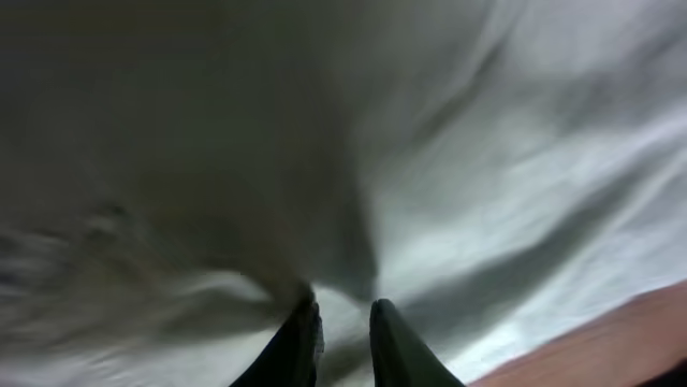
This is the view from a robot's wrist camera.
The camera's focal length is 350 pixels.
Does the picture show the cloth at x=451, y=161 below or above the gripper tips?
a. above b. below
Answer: a. above
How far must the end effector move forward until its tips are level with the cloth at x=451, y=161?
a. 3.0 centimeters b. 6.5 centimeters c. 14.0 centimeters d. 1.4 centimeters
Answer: a. 3.0 centimeters
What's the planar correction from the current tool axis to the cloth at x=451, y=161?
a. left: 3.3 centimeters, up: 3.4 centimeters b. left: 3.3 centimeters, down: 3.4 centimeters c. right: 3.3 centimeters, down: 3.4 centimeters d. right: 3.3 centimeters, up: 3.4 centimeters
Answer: d. right: 3.3 centimeters, up: 3.4 centimeters
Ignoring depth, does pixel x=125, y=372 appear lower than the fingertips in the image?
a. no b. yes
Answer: b. yes
